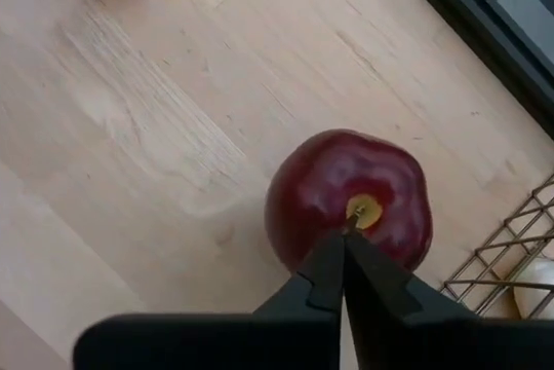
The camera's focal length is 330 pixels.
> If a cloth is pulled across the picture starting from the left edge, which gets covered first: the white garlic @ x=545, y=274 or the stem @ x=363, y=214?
the stem
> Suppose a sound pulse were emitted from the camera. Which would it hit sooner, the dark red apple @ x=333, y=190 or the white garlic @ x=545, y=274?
the dark red apple
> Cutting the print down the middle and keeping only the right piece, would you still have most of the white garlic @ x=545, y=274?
yes
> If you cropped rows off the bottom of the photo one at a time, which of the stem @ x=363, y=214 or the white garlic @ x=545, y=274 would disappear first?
the white garlic
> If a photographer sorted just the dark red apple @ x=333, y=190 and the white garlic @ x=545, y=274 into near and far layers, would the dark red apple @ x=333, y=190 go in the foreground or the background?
the foreground
